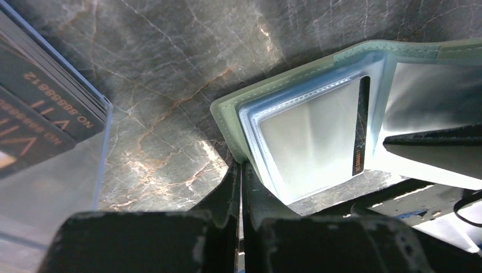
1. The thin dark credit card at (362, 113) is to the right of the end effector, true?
Yes.
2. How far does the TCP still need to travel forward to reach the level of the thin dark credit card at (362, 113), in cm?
1.3 cm.
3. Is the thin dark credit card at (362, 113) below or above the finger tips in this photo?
Above.
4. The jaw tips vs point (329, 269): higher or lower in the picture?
Higher.
